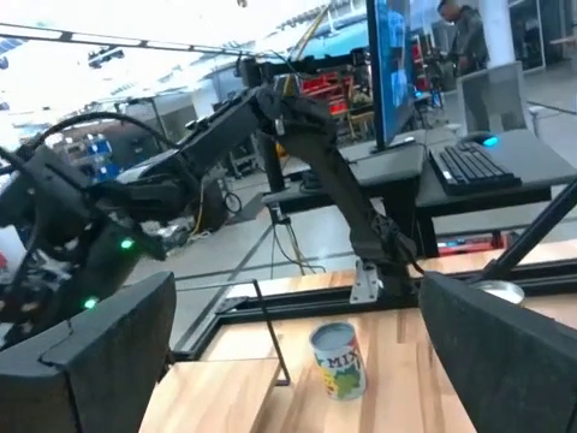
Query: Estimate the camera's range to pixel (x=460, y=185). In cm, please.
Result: Looks like 99.4 cm.
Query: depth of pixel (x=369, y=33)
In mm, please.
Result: Estimated at 899 mm.
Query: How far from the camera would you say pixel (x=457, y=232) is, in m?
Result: I'd say 1.770 m.
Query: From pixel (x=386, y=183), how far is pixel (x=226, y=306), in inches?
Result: roughly 21.0 in
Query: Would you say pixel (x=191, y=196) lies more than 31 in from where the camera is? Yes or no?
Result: no
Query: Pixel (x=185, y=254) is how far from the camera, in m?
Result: 4.372 m.
